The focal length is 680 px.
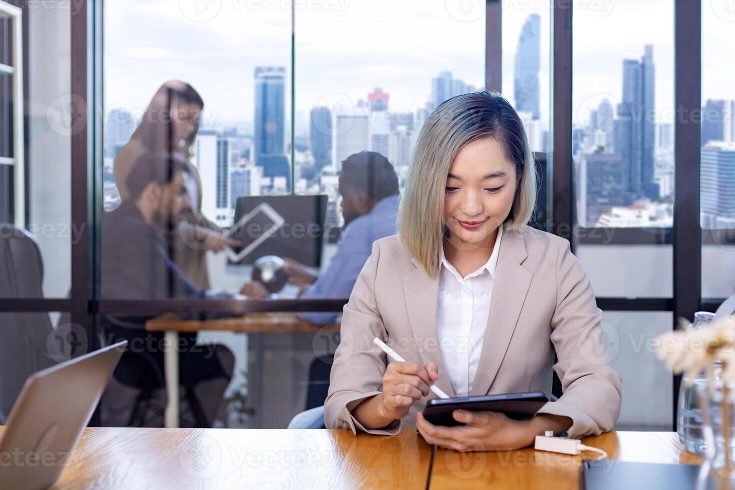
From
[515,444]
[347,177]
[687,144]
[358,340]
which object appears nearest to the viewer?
[515,444]

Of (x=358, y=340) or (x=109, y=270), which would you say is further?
(x=109, y=270)

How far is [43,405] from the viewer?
0.95m

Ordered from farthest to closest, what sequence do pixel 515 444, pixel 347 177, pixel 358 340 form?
pixel 347 177 → pixel 358 340 → pixel 515 444

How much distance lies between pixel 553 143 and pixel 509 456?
4.80 feet

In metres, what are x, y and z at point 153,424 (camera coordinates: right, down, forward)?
(-0.93, 0.78, 2.92)

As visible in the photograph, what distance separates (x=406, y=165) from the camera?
2.80m

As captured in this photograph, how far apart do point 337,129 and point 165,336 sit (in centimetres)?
114

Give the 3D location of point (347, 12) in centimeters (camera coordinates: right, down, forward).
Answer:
(-8, -96, 278)

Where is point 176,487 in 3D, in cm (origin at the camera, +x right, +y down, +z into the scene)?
(-31, 40, 111)

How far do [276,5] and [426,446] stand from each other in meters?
2.05

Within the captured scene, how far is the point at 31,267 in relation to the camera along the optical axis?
8.98 feet

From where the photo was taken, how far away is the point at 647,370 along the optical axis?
263 centimetres

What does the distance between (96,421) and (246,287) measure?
808 mm

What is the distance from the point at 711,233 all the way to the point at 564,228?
0.55 m

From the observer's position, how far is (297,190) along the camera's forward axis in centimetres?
284

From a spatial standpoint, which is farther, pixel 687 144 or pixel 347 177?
pixel 347 177

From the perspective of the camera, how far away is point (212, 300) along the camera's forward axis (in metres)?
2.73

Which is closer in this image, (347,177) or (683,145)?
(683,145)

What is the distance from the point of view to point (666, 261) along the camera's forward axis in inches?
101

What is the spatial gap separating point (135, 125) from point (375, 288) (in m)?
1.59

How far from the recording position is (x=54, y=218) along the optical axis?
8.86 feet

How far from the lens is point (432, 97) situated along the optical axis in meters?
2.77
